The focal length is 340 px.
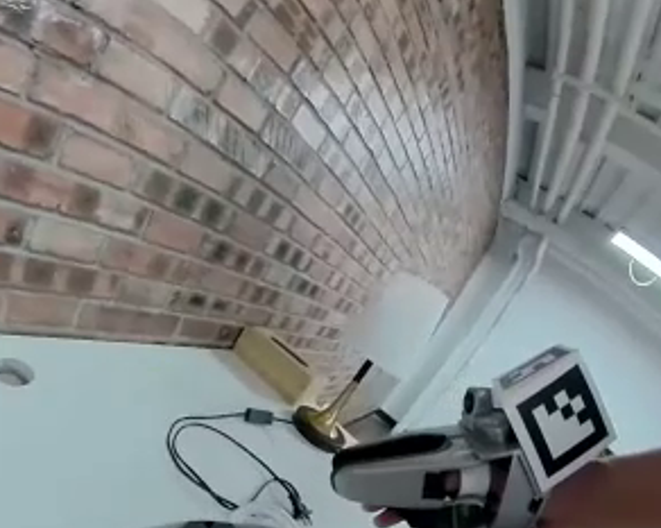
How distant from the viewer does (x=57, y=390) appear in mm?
314

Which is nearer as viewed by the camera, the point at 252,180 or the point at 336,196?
the point at 252,180

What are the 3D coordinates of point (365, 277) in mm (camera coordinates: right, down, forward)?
(133, 50, 1371)

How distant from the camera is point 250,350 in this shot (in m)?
0.826

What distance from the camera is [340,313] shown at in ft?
4.416

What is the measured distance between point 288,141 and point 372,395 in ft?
9.048

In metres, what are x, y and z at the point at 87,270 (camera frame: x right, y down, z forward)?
(-0.355, -0.007, 0.430)

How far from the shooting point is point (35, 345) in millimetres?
360

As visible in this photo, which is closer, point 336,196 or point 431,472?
point 431,472

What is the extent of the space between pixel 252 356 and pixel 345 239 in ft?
1.508

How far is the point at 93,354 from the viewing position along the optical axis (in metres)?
0.440

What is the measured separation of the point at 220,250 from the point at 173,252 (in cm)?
11.4

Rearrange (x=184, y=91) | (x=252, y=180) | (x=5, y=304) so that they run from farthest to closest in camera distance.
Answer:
(x=252, y=180) > (x=184, y=91) > (x=5, y=304)

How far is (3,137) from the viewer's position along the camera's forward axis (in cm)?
27.6

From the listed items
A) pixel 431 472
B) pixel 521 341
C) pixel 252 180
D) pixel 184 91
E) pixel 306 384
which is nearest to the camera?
pixel 431 472

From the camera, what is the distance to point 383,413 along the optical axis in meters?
3.728

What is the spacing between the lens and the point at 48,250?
0.367 m

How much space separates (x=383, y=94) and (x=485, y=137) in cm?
117.4

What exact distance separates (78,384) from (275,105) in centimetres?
57.2

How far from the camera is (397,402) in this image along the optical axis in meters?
3.733

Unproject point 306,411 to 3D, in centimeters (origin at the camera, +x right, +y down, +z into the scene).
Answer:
(-3.8, 31.2, 70.0)

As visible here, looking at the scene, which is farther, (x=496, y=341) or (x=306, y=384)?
(x=496, y=341)

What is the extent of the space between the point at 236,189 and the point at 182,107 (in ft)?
0.619
